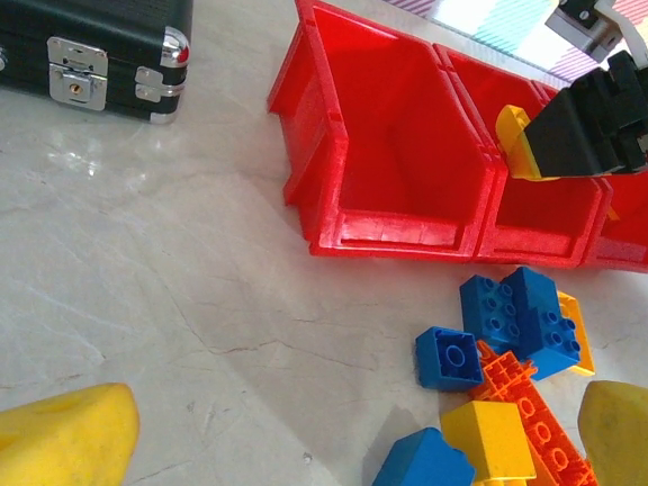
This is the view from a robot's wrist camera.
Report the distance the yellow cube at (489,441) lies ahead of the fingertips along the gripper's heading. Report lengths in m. Close to 0.091 meters.
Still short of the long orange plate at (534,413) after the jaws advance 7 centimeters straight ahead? yes
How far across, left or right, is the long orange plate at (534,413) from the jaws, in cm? Estimate: 11.0 centimeters right.
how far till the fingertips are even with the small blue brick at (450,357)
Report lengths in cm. 14.2 centimeters.
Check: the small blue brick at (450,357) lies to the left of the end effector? no
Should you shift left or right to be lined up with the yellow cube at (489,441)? Confirmed: right.
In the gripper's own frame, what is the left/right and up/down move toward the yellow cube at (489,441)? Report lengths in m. Move the gripper 0.070 meters right and 0.122 meters down.
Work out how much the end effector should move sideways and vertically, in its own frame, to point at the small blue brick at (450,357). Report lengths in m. Go 0.059 meters right and 0.110 meters down.
